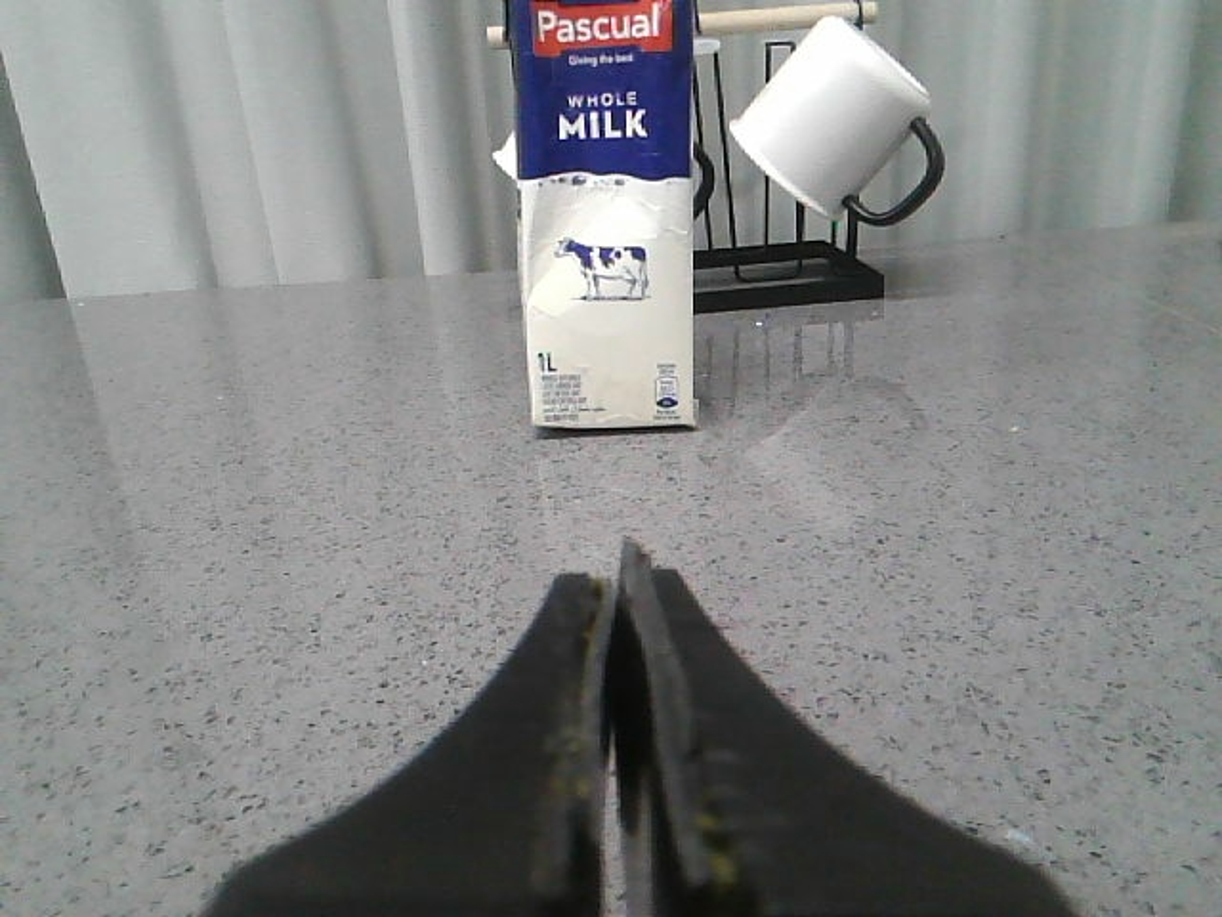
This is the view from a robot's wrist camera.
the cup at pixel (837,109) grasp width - 11.5 cm
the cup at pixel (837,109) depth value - 53.6 cm
